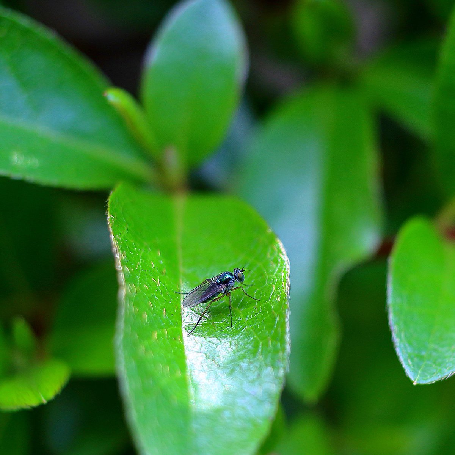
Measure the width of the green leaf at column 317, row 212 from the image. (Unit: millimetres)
around 15 millimetres
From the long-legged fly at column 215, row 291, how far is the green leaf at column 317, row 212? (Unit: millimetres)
around 20 millimetres
